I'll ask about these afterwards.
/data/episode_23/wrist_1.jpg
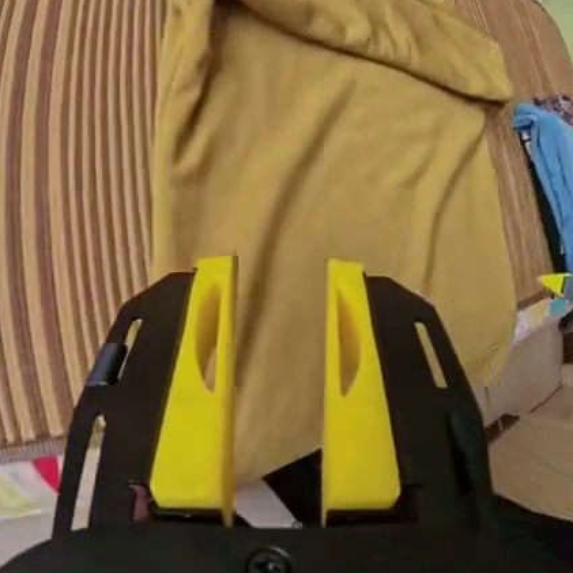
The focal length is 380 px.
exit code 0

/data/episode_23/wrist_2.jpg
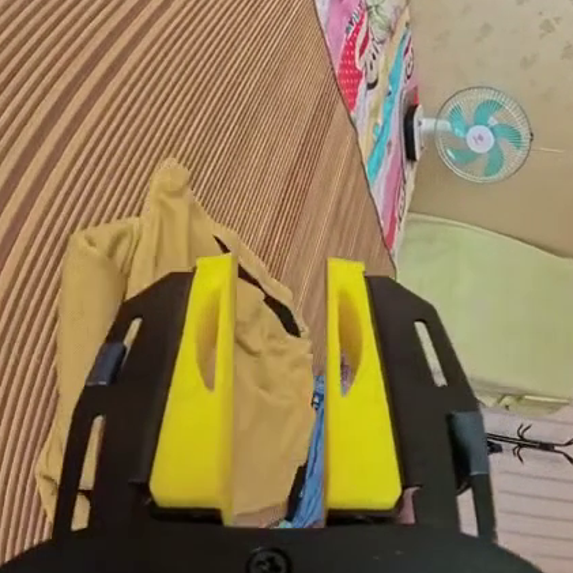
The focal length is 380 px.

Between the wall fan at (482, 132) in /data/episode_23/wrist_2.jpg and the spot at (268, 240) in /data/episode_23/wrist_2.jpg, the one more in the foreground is the spot at (268, 240) in /data/episode_23/wrist_2.jpg.
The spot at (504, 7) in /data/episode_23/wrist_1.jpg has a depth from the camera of 59.8 cm.
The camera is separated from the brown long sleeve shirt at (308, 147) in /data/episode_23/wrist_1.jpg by 29.0 cm.
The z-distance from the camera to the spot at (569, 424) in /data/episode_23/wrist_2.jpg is 192.8 cm.
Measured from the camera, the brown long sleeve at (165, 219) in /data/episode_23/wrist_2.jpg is 30.5 cm away.
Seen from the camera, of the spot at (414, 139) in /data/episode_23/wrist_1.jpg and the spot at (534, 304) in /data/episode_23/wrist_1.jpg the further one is the spot at (534, 304) in /data/episode_23/wrist_1.jpg.
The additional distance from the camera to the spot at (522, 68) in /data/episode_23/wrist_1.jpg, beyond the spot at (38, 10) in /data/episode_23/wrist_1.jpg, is 38.8 cm.
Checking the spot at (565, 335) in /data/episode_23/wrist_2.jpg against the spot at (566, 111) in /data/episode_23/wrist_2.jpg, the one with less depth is the spot at (566, 111) in /data/episode_23/wrist_2.jpg.
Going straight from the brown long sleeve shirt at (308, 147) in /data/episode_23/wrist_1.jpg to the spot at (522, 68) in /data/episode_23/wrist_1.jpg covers 58.9 cm.
